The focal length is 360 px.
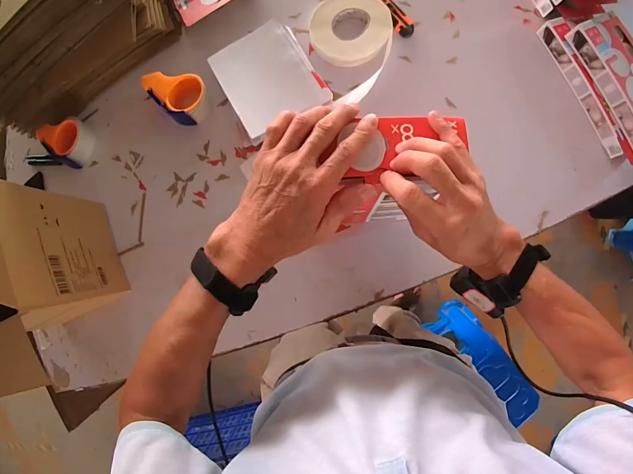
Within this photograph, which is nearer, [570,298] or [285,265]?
[570,298]

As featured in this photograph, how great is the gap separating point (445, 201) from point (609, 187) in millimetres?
655

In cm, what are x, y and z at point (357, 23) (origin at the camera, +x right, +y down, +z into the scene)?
(6.5, -44.3, 65.1)

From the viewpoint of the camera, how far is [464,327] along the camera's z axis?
1044mm

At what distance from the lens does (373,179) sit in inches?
12.81

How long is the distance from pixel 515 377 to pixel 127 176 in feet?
3.44

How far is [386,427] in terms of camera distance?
265 mm

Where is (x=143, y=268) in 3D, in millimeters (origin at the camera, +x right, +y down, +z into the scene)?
(-351, 68, 658)

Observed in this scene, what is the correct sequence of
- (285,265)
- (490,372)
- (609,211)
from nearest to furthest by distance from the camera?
1. (285,265)
2. (490,372)
3. (609,211)

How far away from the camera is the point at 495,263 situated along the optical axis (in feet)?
1.02

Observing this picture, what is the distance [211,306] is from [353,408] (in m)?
0.15

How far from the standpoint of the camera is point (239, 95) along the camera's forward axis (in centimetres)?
59.8

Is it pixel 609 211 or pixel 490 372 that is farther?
pixel 609 211

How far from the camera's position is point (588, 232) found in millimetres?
1358

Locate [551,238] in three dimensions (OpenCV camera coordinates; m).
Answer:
(1.066, 0.025, 1.390)

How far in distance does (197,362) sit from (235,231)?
0.13 metres

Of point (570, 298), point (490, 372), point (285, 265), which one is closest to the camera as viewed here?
point (570, 298)

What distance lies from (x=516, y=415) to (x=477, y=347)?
0.25 meters

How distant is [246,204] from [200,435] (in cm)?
126.9

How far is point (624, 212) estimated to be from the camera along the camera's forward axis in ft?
4.33

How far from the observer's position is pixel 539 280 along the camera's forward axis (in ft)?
0.97

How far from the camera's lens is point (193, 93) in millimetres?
635
